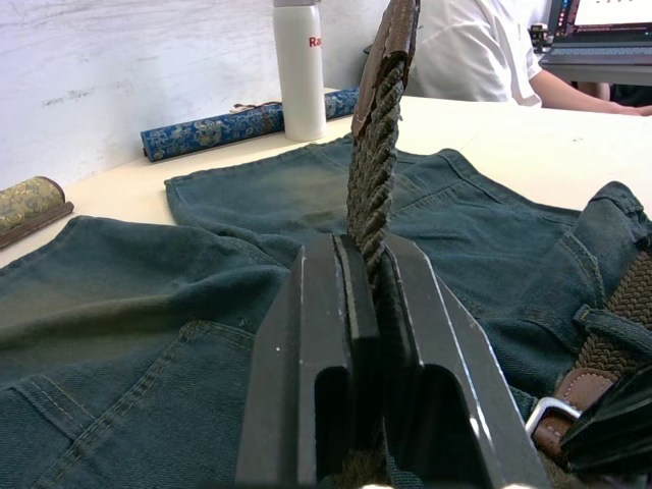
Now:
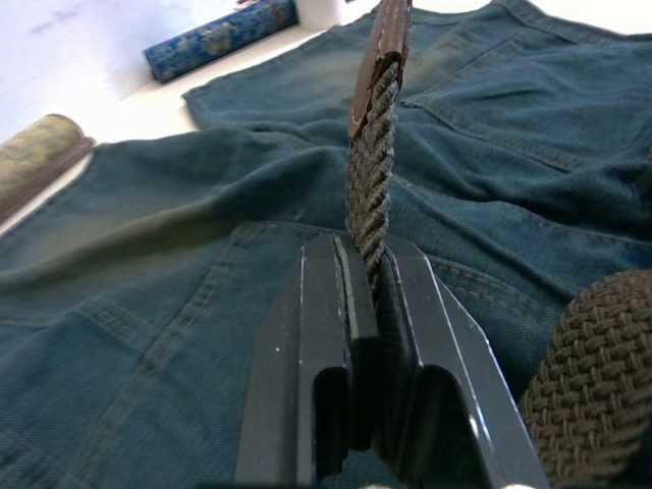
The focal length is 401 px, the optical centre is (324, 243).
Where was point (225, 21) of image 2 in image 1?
[219, 120]
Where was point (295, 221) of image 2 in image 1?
[239, 327]
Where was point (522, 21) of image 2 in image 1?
[459, 174]
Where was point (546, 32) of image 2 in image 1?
[476, 187]
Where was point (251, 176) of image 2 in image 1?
[207, 282]
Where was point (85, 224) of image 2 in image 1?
[45, 295]
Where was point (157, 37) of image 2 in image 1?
[156, 121]
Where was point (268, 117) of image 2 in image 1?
[236, 219]
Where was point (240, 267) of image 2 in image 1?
[182, 363]
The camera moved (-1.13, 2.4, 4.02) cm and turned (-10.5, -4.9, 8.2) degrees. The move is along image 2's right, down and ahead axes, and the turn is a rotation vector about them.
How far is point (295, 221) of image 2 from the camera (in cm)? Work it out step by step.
In image 1: (239, 327)
Lens distortion: small
With the camera's turn undone = (239, 327) rotated by (10.5, 4.9, -8.2) degrees = (283, 260)
Shift in y = 260 - 221 = 39 px
Pixels from centre = 260 - 243 = 17 px
Depth = (focal length · move down - pixels from centre · move ahead) / shift = (401 · 2.4 - 17 · 4.02) / 39 = (962.4 - 68.34) / 39 = 894.06 / 39 = 22.9 cm
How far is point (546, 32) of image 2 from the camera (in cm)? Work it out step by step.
In image 1: (476, 187)
Lens distortion: small
With the camera's turn undone = (476, 187) rotated by (10.5, 4.9, -8.2) degrees = (509, 80)
Shift in y = 80 - 32 = 48 px
Pixels from centre = 80 - 243 = -163 px
Depth = (focal length · move down - pixels from centre · move ahead) / shift = (401 · 2.4 - (-163) · 4.02) / 48 = (962.4 - (-655.26)) / 48 = 1617.66 / 48 = 33.7 cm
